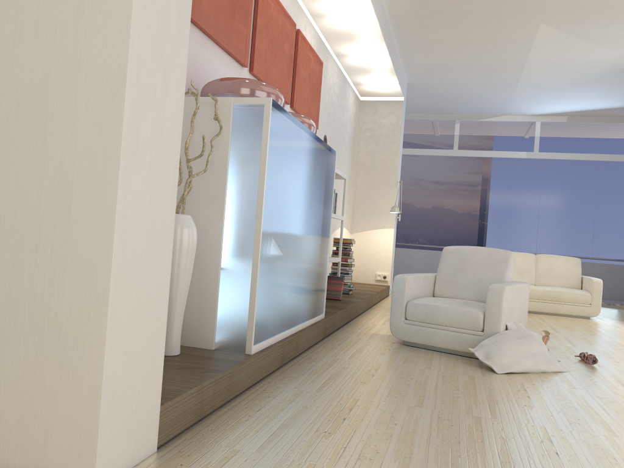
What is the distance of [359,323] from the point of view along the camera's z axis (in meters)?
5.48

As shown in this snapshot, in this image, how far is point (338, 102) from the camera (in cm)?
743

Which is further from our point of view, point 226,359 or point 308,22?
point 308,22

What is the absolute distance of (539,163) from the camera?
10.7 meters

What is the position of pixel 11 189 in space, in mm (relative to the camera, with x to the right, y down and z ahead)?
(-958, -141, 1726)

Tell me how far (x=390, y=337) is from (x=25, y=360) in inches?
138

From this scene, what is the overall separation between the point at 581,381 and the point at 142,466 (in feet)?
9.77

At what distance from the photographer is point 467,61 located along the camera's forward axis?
789cm

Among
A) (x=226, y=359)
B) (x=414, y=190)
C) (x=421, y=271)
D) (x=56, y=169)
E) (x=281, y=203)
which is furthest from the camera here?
(x=414, y=190)

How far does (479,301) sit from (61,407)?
3.70m

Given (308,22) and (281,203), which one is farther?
(308,22)

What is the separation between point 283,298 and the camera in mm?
3395

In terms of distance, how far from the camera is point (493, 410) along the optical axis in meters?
2.79

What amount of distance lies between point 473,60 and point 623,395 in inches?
226

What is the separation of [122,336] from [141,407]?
1.00ft

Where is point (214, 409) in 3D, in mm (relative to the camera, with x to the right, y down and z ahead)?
(-435, 785, 2421)

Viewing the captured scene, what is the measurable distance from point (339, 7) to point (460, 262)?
115 inches

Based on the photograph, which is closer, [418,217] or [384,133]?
[384,133]

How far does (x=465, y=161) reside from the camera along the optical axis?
1741 cm

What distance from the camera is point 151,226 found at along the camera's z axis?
1.82 meters

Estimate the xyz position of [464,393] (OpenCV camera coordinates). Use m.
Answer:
(0.87, 0.91, 3.08)

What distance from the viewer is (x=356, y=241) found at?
891cm

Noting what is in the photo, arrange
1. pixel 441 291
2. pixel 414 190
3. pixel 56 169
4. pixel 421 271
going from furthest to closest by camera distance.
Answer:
1. pixel 414 190
2. pixel 421 271
3. pixel 441 291
4. pixel 56 169
